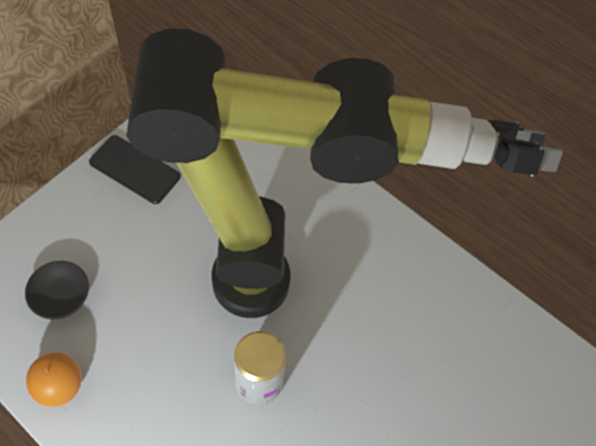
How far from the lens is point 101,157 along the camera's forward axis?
118.0cm

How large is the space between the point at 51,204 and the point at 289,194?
378mm

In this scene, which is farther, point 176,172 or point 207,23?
point 207,23

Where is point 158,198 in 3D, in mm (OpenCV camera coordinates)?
(-220, -39, 1151)

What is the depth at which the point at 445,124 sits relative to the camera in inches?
29.32

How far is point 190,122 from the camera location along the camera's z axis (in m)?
0.668

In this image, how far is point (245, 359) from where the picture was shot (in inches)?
36.14

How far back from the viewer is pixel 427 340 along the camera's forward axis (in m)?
1.075

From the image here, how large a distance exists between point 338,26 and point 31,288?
4.790 ft

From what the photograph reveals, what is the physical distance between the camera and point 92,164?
1.174m

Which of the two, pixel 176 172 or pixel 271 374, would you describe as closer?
pixel 271 374

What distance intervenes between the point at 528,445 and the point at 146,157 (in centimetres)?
70.8

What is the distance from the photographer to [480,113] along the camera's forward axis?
2.110 meters

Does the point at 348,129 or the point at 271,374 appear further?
the point at 271,374

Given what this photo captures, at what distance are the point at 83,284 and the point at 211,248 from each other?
19.9 centimetres

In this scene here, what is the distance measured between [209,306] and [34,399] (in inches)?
10.83

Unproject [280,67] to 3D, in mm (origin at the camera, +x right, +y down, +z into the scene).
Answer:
(-52, -452, 2150)

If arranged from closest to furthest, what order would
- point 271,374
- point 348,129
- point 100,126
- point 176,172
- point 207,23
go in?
point 348,129, point 271,374, point 176,172, point 100,126, point 207,23

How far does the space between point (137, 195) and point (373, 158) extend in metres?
0.534

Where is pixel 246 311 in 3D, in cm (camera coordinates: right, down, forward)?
(-7.4, 12.7, 104.9)

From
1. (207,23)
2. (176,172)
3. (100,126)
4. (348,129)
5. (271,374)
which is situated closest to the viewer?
(348,129)

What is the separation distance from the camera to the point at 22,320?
104.9 cm

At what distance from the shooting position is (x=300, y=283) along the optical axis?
1106 millimetres
